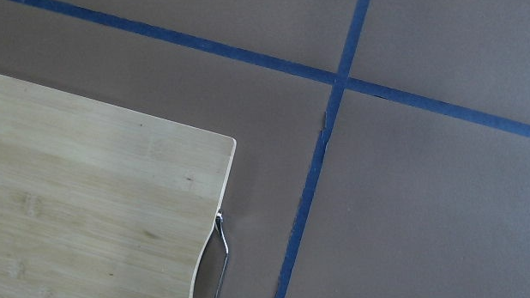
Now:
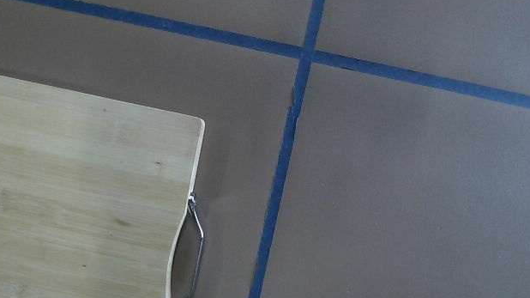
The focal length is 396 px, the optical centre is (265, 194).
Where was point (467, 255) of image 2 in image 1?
[489, 288]
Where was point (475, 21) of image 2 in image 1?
[509, 56]
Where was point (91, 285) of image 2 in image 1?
[116, 294]
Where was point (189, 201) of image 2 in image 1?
[217, 218]
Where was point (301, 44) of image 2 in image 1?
[335, 70]
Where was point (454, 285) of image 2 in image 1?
out of view
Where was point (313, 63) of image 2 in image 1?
[346, 90]
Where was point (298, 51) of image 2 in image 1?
[332, 77]
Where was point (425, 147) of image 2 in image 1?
[453, 178]
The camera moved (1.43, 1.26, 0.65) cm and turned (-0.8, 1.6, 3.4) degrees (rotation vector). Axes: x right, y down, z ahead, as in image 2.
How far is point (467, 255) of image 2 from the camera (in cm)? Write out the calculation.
Same point in image 1: (489, 288)
Lens distortion: small
Corrected for the turn = (489, 288) rotated by (0.8, -1.6, -3.4) degrees = (479, 268)
Shift in y = 268 − 255 = 13 px
Pixels from centre = 268 − 194 = 74 px
Depth = (focal length × move down − pixels from centre × move ahead) / shift = (396 × 1.26 − 74 × 0.65) / 13 = (498.96 − 48.1) / 13 = 450.86 / 13 = 34.7 cm
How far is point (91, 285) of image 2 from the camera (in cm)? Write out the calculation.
Same point in image 1: (116, 294)
Lens distortion: small
Corrected for the turn = (116, 294) rotated by (0.8, -1.6, -3.4) degrees = (110, 298)
Shift in x = 110 − 91 = 19 px
Pixels from centre = 110 − 265 = -155 px
Depth = (focal length × move right − pixels from centre × move ahead) / shift = (396 × 1.43 − (-155) × 0.65) / 19 = (566.28 − (-100.75)) / 19 = 667.03 / 19 = 35.1 cm
